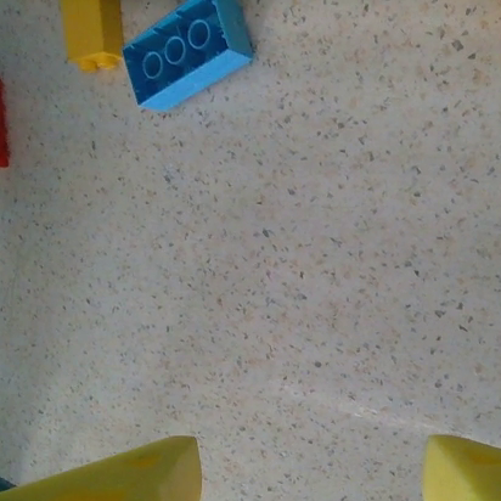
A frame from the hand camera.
Prompt: In the picture, if the yellow lego at <91, 22> slid a little to the right, would the sideways gap between the yellow lego at <91, 22> and the blue lego at <187, 46> widen?
Response: no

Prompt: Rotating the image by a half turn, which half holds the yellow lego at <91, 22>, right or left?
Response: right

